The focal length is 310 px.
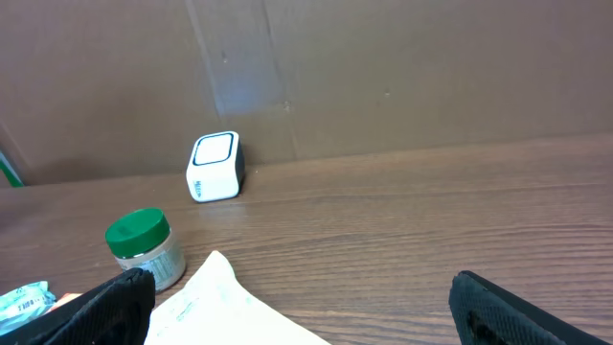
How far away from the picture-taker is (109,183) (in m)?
0.747

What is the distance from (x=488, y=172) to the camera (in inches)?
19.07

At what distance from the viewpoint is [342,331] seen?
28.5cm

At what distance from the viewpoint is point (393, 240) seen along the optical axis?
0.386 metres

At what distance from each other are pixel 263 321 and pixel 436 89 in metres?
0.483

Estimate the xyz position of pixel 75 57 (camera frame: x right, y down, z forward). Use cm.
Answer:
(-49.2, -24.4, 66.2)

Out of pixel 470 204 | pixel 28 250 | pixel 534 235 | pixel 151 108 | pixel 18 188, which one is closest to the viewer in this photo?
pixel 534 235

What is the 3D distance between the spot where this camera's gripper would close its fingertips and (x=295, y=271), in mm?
284

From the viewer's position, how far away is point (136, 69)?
2.117 ft

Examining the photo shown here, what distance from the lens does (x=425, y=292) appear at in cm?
30.7

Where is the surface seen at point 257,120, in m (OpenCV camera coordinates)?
(-0.097, -0.106, 0.647)

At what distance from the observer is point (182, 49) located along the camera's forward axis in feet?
1.990

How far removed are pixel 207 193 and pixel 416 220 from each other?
35.3cm

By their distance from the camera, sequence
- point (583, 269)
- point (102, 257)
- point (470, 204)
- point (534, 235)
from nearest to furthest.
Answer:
point (583, 269), point (534, 235), point (470, 204), point (102, 257)

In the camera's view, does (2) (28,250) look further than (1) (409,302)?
Yes

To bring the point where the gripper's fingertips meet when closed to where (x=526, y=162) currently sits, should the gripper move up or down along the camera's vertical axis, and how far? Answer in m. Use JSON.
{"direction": "up", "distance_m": 0.049}

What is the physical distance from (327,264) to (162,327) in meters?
0.181

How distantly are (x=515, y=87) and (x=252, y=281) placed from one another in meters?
0.534

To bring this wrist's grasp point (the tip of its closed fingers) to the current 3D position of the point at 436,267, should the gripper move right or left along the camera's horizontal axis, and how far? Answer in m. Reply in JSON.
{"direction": "right", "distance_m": 0.143}

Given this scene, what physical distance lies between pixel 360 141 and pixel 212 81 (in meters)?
0.323

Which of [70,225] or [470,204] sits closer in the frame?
[470,204]

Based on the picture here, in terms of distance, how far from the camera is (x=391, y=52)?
54.3cm

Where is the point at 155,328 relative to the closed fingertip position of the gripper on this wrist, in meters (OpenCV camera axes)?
(-0.139, 0.113, 0.195)

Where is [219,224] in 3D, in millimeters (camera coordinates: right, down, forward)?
(-132, 84, 488)

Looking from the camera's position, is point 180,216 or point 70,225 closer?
point 180,216

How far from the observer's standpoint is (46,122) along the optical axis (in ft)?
2.487

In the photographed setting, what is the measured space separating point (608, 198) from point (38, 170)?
119.1 centimetres
